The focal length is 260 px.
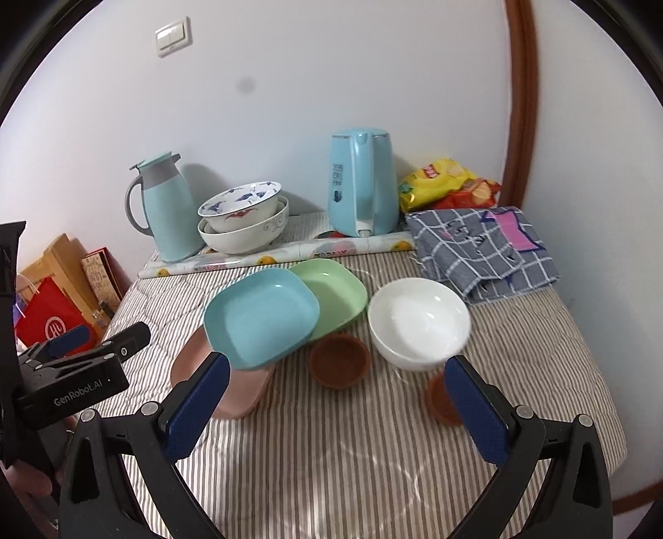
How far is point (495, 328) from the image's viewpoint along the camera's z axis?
0.321 meters

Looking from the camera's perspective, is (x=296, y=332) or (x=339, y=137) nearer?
(x=296, y=332)

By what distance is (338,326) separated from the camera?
316 millimetres

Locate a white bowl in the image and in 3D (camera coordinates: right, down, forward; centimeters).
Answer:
[419,319], at (10.8, 4.9, 32.1)

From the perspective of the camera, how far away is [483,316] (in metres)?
0.337

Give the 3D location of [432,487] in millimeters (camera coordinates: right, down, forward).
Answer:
(98, 209, 184)

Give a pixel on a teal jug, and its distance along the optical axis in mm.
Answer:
[166, 207], 430 mm

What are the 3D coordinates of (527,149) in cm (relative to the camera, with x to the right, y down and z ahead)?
(48.8, -33.9, 45.0)

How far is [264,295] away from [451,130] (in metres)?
0.552

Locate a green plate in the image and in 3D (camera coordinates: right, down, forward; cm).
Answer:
(336, 294), at (-0.1, 1.9, 39.6)

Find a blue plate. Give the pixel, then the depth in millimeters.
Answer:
[261,315], 328 millimeters

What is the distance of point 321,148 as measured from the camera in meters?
0.513

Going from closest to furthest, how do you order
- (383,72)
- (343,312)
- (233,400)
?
(233,400) < (343,312) < (383,72)

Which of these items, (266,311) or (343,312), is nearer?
(266,311)

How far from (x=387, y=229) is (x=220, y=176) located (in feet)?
1.341

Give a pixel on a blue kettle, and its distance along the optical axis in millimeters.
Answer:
(363, 183), 367 millimeters

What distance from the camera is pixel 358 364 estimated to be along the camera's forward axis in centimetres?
28.4

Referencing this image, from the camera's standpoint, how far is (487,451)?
62 mm

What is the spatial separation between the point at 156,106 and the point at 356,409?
28.74 inches

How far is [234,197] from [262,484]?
1.812ft

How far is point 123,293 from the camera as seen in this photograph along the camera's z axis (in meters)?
0.693

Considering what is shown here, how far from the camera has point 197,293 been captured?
16.75 inches

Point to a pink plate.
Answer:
(195, 365)
